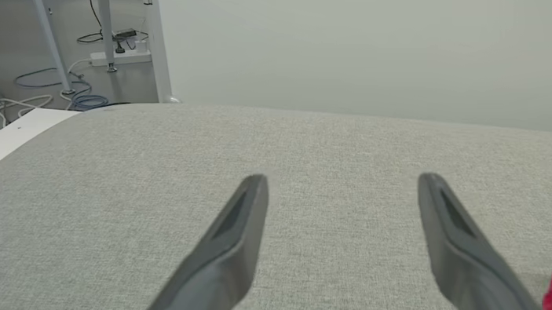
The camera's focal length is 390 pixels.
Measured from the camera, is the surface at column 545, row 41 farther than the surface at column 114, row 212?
Yes
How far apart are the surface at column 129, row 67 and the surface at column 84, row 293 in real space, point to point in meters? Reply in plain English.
The estimated distance from the surface at column 84, row 293 to the surface at column 129, row 67 is 1.626m.
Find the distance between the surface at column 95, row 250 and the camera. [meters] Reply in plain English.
The distance from the camera to the surface at column 95, row 250 is 0.294m.
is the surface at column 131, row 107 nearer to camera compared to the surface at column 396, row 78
Yes
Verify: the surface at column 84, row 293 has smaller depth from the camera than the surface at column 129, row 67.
Yes
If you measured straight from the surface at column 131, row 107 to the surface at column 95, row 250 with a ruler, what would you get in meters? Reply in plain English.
As the crow flies, the surface at column 131, row 107 to the surface at column 95, row 250 is 0.281m.
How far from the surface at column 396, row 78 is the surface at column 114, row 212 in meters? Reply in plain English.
As the crow flies, the surface at column 114, row 212 to the surface at column 396, row 78 is 0.548m.
